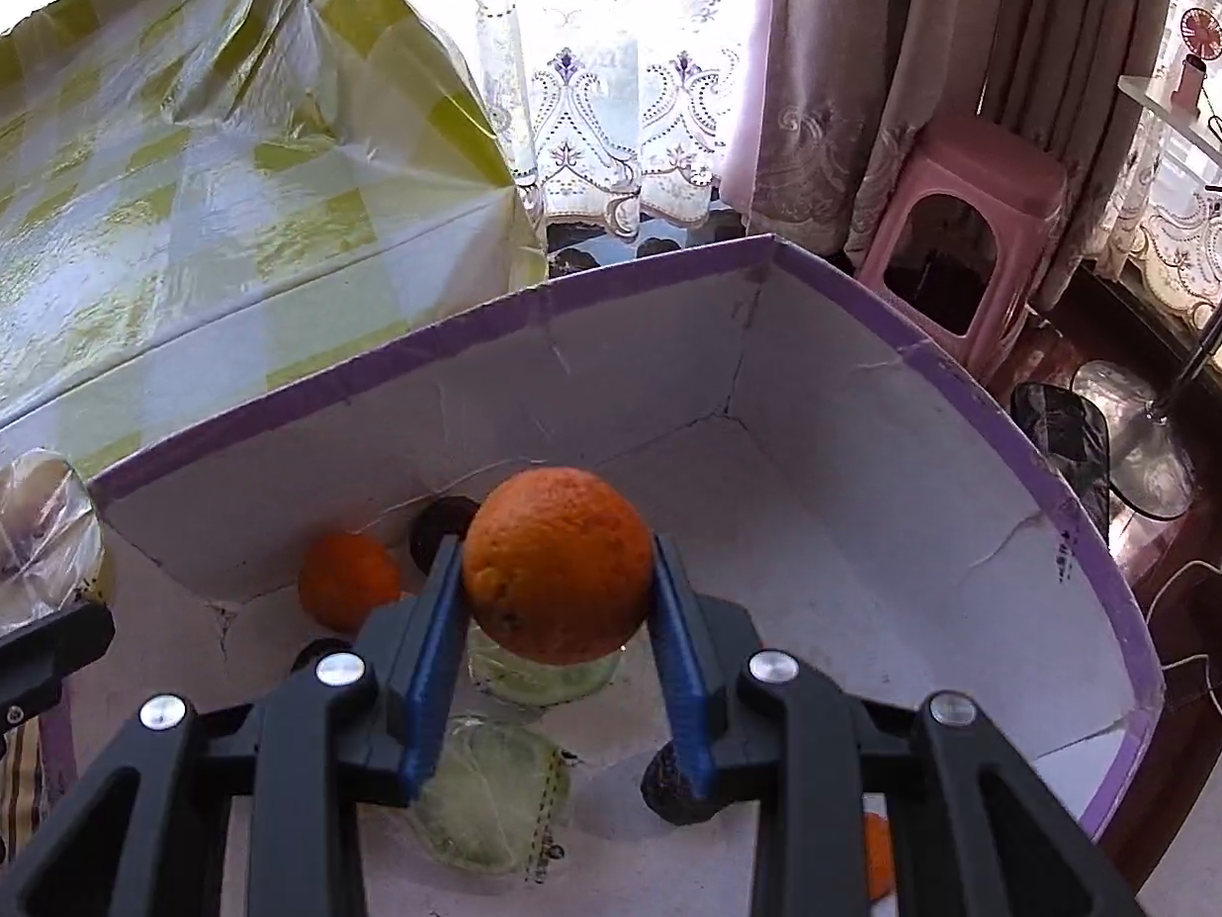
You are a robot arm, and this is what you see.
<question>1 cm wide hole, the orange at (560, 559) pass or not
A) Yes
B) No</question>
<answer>B</answer>
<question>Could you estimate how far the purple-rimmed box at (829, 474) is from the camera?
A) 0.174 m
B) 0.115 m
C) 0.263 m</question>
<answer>C</answer>
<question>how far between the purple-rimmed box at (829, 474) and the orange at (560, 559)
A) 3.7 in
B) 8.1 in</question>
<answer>B</answer>
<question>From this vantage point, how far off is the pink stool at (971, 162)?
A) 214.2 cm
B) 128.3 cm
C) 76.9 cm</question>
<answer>C</answer>
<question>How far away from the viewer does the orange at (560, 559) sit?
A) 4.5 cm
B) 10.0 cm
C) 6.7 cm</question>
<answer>B</answer>
